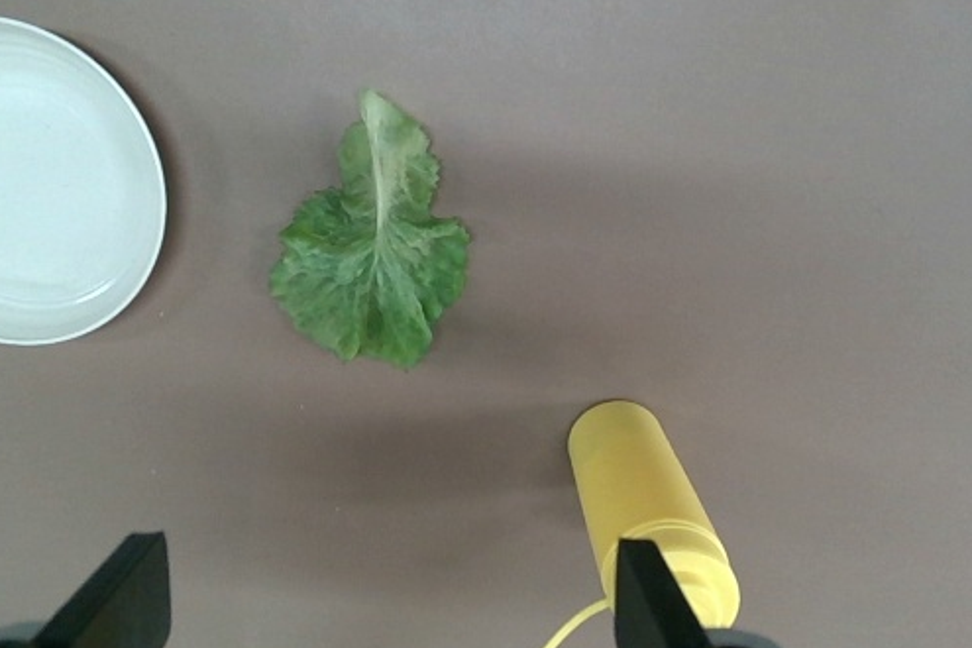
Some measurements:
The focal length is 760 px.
Which direction in the picture, right or left, would the yellow bottle located at (635,487) travel if it were pushed directly toward the gripper?
A) left
B) right

A

If we keep only the pixel columns to the left of the leaf's center, is the yellow bottle located at (635,487)'s center kept?
A) no
B) yes

A

